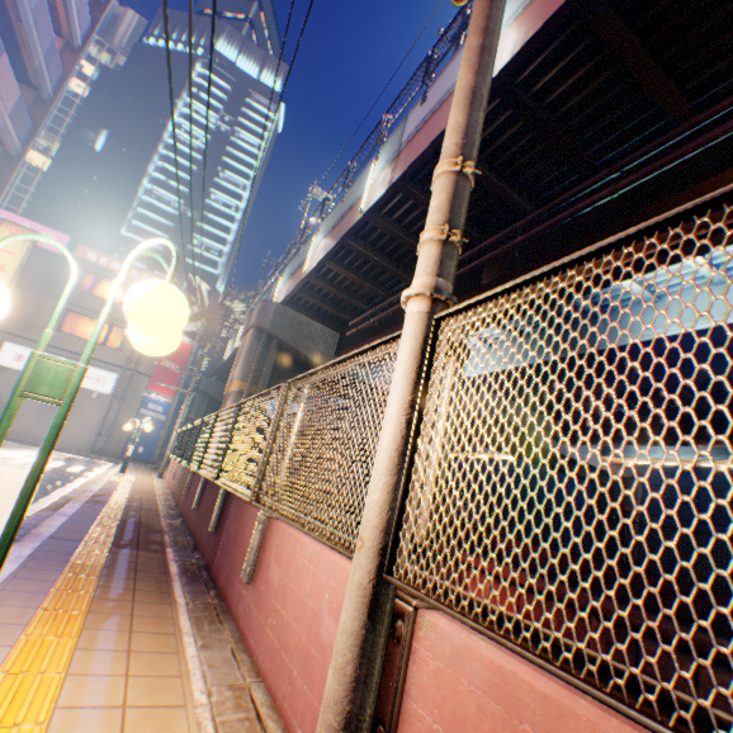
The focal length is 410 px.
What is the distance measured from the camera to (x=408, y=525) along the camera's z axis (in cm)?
165

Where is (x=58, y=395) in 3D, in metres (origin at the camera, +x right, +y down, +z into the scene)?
(-1.44, 0.14, 1.89)

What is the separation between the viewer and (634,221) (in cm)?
840

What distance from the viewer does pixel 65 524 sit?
5877 millimetres

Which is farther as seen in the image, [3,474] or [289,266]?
[289,266]

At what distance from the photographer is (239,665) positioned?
9.36 feet

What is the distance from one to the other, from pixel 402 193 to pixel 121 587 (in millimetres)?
10607

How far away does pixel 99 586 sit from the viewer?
3819mm

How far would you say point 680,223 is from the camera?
1083mm

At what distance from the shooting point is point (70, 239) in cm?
2658

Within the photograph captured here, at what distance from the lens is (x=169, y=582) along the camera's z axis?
4402 mm

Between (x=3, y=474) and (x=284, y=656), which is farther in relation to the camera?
(x=284, y=656)

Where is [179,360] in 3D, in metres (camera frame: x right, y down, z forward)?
(-13.95, -0.39, 30.17)

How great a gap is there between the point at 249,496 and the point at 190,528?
443 centimetres

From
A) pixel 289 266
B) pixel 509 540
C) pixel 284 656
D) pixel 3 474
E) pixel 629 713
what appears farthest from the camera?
pixel 289 266

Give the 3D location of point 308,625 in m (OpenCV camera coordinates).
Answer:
(-0.35, 1.58, 2.43)

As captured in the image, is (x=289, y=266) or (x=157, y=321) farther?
(x=289, y=266)

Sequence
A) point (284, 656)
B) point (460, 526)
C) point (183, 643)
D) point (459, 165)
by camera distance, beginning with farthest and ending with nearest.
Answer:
point (460, 526) → point (183, 643) → point (284, 656) → point (459, 165)

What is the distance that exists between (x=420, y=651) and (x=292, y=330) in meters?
19.2

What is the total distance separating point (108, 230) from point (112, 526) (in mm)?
58862

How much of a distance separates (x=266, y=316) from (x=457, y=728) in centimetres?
1935

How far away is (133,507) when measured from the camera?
870 centimetres

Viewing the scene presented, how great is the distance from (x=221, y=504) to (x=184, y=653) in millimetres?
2662
